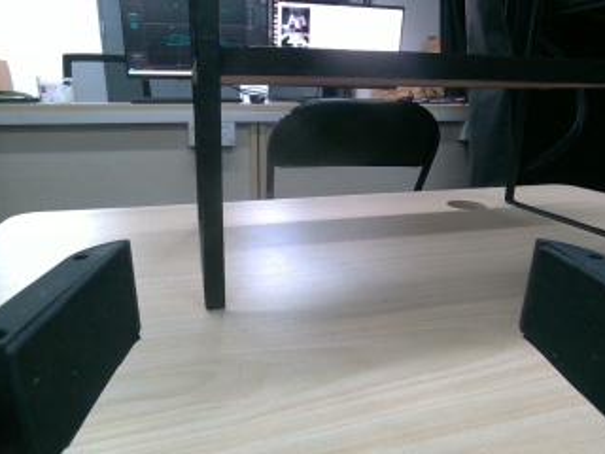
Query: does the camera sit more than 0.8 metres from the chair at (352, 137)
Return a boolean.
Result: True
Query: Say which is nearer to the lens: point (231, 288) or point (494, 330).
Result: Should be point (494, 330).
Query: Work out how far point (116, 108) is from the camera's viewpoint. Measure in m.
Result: That's 1.42 metres.
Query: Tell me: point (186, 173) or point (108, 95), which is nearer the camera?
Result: Point (186, 173) is closest.
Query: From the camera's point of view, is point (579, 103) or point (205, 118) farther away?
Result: Point (579, 103) is further.
